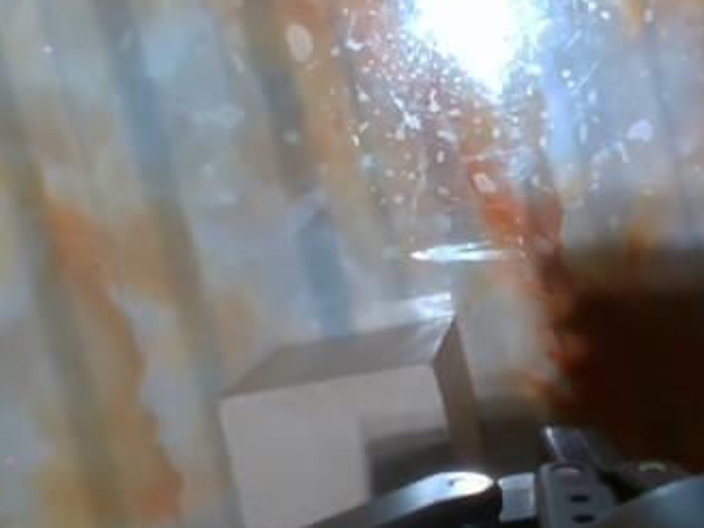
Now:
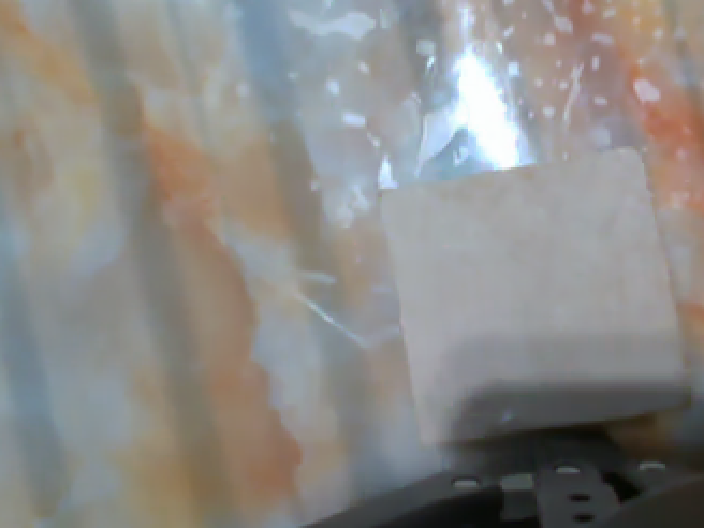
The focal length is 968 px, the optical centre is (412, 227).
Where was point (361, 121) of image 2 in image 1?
[233, 201]
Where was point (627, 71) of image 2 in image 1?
[468, 166]
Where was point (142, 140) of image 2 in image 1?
[43, 211]
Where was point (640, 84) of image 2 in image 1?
[479, 178]
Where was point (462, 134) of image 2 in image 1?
[322, 216]
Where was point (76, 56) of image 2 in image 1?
out of view
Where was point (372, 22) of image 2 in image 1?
[243, 113]
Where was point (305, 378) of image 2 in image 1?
[186, 422]
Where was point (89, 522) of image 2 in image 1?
out of view
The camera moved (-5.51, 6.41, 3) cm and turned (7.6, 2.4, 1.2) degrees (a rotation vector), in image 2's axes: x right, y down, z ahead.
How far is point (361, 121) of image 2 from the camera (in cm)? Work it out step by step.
Same point in image 1: (233, 201)
Lens distortion: small
Without the rotation = (233, 201) rotated by (-7.6, -2.4, -1.2) degrees = (190, 334)
Shift in y = 334 - 121 = 213 px
Pixels from centre = 334 - 227 = 107 px
Depth = (focal length * move down - pixels from centre * move ahead) / shift = (968 * 6.41 - 107 * 3) / 213 = (6204.88 - 321) / 213 = 5883.88 / 213 = 27.6 cm
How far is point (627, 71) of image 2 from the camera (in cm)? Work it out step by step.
Same point in image 1: (468, 166)
Lens distortion: small
Without the rotation = (468, 166) rotated by (-7.6, -2.4, -1.2) degrees = (427, 294)
Shift in y = 294 - 71 = 223 px
Pixels from centre = 294 - 227 = 67 px
Depth = (focal length * move down - pixels from centre * move ahead) / shift = (968 * 6.41 - 67 * 3) / 223 = (6204.88 - 201) / 223 = 6003.88 / 223 = 26.9 cm
